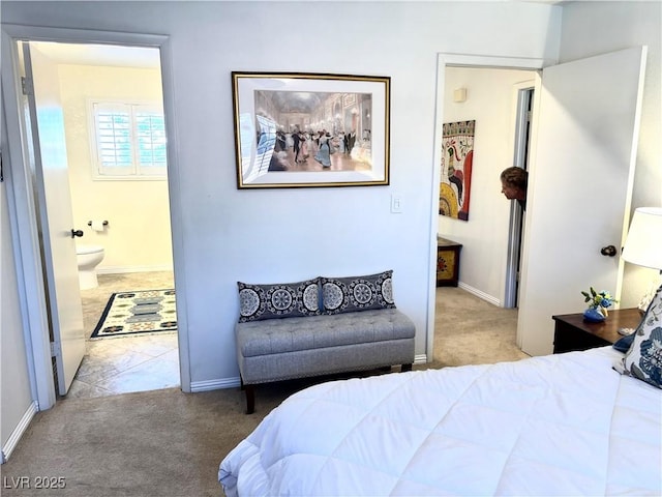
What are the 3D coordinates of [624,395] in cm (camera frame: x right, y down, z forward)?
(99, 50, 161)

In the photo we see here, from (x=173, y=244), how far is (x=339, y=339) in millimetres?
1158

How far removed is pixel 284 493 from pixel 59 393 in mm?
2330

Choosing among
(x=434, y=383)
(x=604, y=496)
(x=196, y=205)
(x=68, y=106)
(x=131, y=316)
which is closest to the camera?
(x=604, y=496)

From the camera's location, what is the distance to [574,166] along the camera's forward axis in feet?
10.1

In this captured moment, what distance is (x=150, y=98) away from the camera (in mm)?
5855

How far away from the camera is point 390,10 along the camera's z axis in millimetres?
2945

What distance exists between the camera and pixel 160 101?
587 cm

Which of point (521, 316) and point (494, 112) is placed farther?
point (494, 112)

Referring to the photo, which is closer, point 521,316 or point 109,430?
point 109,430

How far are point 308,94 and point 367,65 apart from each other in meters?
0.43

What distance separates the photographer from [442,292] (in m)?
5.21

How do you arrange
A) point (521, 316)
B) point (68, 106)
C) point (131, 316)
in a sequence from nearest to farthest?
point (521, 316)
point (131, 316)
point (68, 106)

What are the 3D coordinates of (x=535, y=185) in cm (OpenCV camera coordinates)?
(147, -45, 343)

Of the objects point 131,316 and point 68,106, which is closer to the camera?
point 131,316

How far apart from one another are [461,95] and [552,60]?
185 centimetres

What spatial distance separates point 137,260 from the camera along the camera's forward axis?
20.1ft

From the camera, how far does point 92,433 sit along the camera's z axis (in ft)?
8.41

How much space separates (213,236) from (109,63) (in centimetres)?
372

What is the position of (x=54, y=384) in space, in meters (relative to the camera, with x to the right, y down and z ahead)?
(-1.69, 0.83, 2.91)

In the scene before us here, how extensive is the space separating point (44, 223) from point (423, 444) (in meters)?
2.51

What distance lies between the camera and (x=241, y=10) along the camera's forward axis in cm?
274

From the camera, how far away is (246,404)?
9.36 feet
